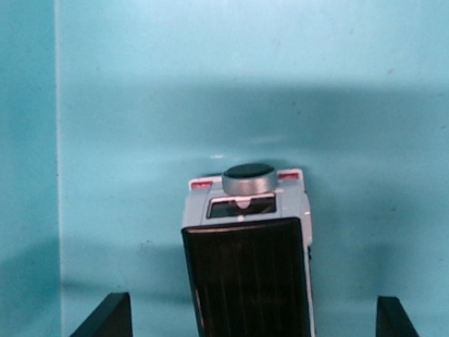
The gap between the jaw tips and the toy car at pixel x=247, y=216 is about 0.038m.
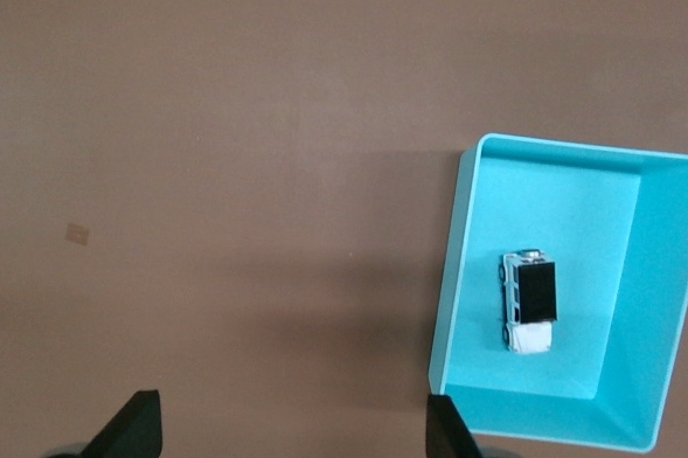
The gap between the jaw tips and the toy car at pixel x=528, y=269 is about 0.431m.
